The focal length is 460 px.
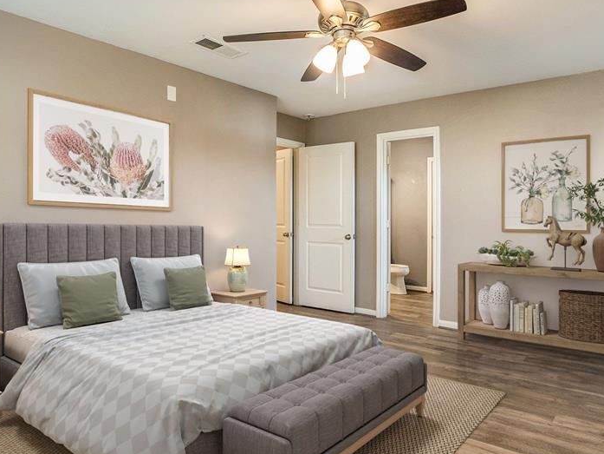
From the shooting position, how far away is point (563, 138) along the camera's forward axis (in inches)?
172

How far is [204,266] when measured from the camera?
14.9 feet

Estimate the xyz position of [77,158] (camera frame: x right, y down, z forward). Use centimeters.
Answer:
(-173, -52, 362)

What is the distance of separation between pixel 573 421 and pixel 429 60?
3.04m

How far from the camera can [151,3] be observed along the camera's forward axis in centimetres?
312

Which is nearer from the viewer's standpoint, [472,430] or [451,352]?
[472,430]

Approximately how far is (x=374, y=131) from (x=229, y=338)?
151 inches

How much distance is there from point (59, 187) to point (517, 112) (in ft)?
14.1

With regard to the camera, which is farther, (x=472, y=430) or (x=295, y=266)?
(x=295, y=266)

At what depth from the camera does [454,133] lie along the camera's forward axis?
508cm

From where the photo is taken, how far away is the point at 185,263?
13.0 feet

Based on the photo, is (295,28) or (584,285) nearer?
(295,28)

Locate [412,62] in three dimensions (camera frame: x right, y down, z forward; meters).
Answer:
(0.72, -1.07, 3.00)

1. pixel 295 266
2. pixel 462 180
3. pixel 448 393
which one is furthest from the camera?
pixel 295 266

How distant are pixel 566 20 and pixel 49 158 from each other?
3852 mm

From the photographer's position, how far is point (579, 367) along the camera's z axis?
12.2ft

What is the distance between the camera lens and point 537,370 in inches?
144

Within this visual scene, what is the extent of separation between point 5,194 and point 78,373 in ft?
5.32

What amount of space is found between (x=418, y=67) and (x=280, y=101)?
2.67 m

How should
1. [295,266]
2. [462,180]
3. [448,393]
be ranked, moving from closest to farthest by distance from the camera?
[448,393]
[462,180]
[295,266]

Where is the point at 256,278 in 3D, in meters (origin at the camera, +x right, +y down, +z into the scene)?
(-0.51, 0.57, 5.08)

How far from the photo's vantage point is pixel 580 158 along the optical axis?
4.29m

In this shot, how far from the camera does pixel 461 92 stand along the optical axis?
501cm
